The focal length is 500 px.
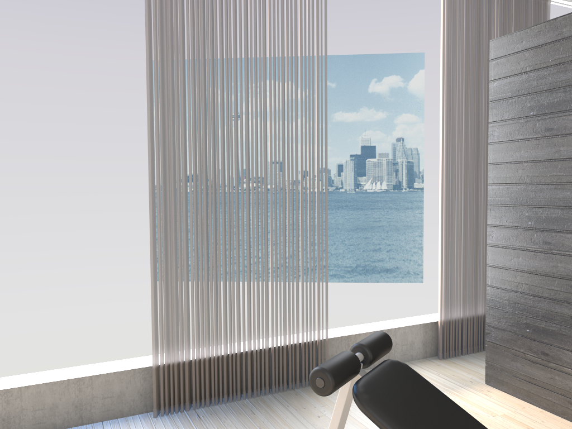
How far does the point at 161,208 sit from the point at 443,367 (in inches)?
86.8

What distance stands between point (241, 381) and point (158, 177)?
1.33 metres

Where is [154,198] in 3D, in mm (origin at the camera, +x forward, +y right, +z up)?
(2688, -714, 89)

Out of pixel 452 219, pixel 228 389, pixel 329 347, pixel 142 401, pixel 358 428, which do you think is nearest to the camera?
pixel 358 428

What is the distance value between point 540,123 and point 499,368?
58.3 inches

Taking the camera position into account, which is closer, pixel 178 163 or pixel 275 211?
pixel 178 163

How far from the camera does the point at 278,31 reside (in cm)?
292

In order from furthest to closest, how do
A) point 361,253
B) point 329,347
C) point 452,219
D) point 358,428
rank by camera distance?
point 361,253
point 452,219
point 329,347
point 358,428

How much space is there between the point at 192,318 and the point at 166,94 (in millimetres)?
1240

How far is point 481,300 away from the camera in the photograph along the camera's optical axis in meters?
3.73

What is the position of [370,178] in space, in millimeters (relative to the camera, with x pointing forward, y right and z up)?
(31954, 5459, 2324)

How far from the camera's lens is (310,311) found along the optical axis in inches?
122

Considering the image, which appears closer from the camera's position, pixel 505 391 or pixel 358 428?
pixel 358 428

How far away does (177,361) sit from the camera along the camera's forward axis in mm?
2757

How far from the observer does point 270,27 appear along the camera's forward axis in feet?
9.51

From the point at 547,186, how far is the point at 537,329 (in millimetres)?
802

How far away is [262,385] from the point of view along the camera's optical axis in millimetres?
2979

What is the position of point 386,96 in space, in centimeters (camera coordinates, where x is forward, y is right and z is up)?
(3162, 643, 750)

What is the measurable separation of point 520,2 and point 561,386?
9.15ft

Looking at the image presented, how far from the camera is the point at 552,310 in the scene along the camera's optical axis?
2703 millimetres

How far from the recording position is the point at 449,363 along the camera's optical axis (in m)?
3.50

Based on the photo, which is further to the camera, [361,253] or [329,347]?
[361,253]

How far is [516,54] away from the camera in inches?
113
